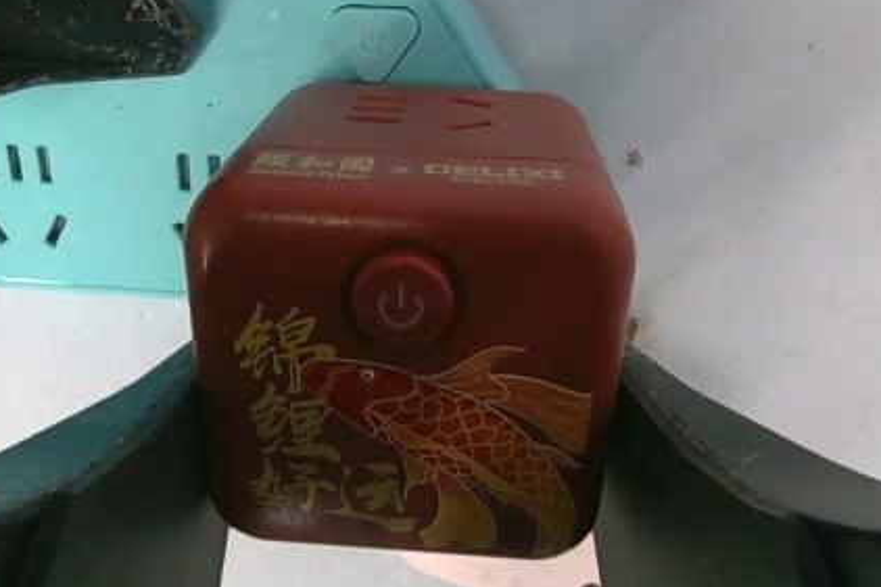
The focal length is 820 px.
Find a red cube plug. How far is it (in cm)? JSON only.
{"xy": [408, 262], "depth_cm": 9.8}
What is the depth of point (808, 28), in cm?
17.5
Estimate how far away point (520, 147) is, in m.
0.114
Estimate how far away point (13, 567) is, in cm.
6.4
